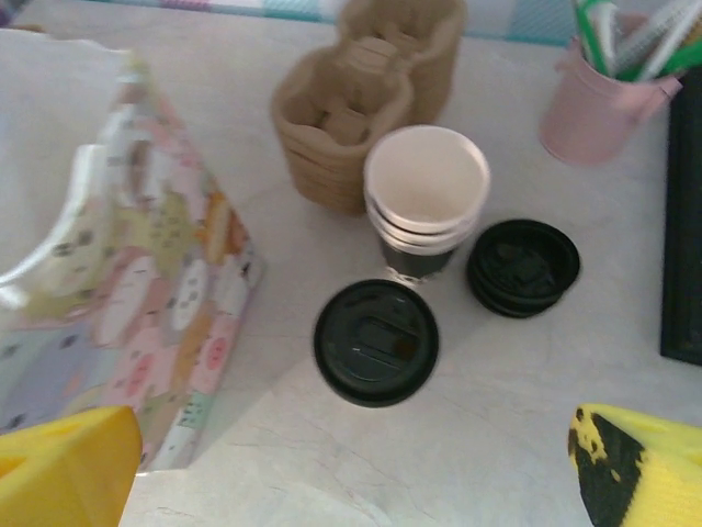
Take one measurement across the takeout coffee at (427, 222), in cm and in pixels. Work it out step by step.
Physical size ~ 13.3 cm
Opposite edges: (427, 126), (427, 277)
Size in pixels = 277 - 126 = 151 px
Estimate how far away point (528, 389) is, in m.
0.382
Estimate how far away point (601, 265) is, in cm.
42.4
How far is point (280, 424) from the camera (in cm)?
38.7
